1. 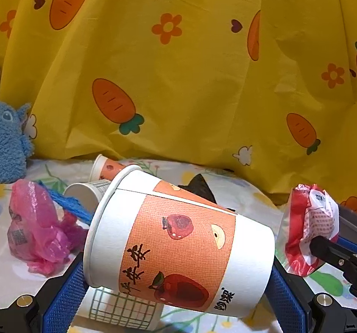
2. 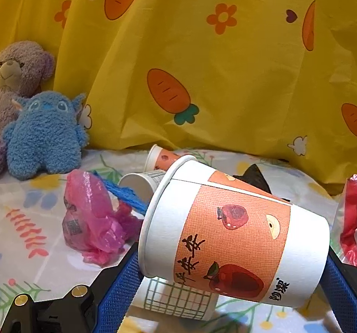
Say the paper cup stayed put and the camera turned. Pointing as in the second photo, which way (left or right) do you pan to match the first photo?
right

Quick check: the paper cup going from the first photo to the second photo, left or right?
right

